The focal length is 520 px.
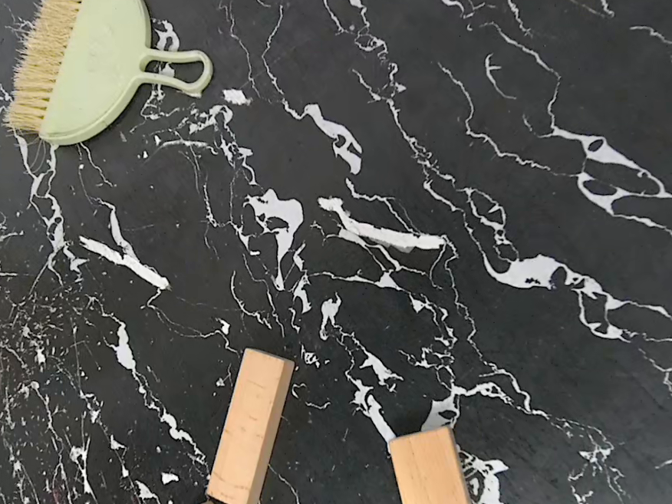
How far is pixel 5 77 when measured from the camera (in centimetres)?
40.9

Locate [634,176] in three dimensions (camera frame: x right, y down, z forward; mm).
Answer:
(138, -32, 243)

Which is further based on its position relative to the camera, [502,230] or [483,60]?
[483,60]

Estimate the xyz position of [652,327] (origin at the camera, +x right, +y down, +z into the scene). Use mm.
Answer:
(140, 32, 226)

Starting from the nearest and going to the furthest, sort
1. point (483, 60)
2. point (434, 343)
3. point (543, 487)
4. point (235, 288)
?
point (543, 487)
point (434, 343)
point (483, 60)
point (235, 288)

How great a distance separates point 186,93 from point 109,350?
0.162 metres

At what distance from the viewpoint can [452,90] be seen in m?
0.282

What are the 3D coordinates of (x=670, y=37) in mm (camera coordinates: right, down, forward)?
(157, -93, 251)

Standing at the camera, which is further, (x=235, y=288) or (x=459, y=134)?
(x=235, y=288)

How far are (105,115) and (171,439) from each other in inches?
8.06

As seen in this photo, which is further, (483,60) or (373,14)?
(373,14)

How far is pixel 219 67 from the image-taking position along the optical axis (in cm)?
33.9

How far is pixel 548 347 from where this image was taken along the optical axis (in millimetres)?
238

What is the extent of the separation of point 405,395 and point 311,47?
0.198 meters

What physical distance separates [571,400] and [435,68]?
17.4 centimetres

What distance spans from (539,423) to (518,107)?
0.146m

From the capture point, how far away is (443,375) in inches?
9.89

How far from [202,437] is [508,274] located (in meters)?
0.187

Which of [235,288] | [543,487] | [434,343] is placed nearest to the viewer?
[543,487]

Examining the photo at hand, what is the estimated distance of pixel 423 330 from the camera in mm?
260

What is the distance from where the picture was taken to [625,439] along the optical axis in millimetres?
220

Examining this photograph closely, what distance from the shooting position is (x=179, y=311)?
0.311 m

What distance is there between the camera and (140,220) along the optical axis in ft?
1.101
